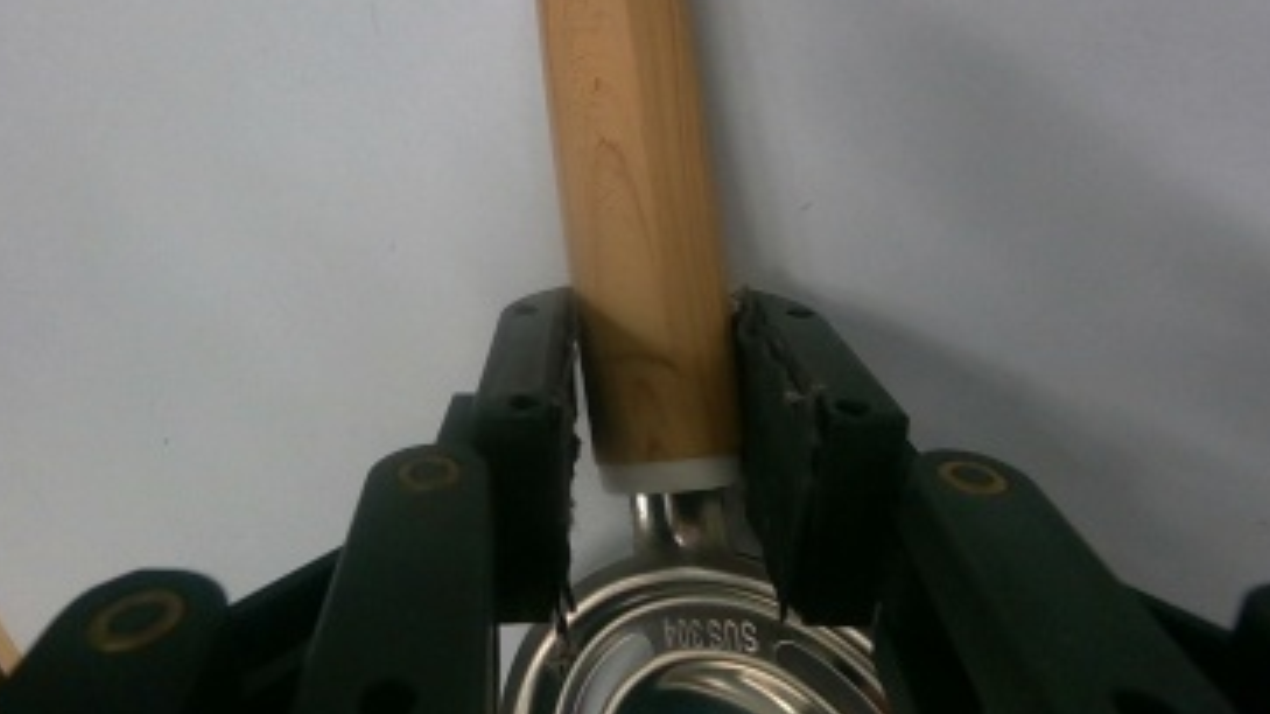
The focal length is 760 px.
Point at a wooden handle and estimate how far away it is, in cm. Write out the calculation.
Position in the image: (631, 166)
Endpoints: (559, 204), (712, 184)
Size in the image = √((712 − 559)² + (204 − 184)²) = 154 px
Physical size ≈ 1.9 cm
Depth = focal length × physical size ÷ size in the image = 760 × 1.9 ÷ 154 = 9.4 cm
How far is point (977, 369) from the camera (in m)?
0.104
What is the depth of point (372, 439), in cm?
13.5
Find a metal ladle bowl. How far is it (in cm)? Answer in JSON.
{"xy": [697, 673], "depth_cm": 8.9}
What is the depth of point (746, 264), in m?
0.099
